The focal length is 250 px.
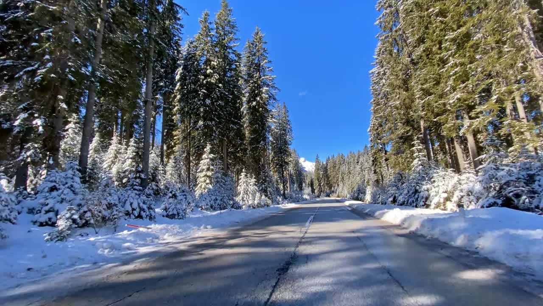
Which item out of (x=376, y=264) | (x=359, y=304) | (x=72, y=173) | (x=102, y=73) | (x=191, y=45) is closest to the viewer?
(x=359, y=304)

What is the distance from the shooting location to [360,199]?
51938mm

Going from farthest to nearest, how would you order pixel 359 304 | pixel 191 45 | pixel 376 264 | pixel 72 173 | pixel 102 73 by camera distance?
pixel 191 45, pixel 102 73, pixel 72 173, pixel 376 264, pixel 359 304

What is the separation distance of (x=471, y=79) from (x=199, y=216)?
15.3m

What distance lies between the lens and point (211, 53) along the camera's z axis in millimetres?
24500

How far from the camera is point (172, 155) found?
27.7 meters

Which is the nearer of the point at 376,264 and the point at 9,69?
the point at 376,264

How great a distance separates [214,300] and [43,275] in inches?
137

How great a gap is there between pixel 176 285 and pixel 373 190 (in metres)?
37.3

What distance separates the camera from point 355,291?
3.38 m

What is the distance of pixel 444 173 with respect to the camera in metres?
14.4

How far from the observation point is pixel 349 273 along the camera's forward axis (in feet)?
13.6

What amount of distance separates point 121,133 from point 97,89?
1758 centimetres

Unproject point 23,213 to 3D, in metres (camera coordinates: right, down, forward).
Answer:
(-7.75, 1.88, 7.89)

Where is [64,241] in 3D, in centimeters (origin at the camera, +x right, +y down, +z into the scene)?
(-514, 219, 627)

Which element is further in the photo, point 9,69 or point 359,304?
point 9,69

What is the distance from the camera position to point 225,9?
26.2 metres

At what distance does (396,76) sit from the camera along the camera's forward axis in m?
19.6

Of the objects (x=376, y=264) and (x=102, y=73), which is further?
(x=102, y=73)

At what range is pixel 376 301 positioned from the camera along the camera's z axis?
10.1ft

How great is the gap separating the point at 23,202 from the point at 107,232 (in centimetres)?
292

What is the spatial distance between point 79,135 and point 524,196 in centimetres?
3548

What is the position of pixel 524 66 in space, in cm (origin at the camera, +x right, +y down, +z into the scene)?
(1115, -378, 1109)
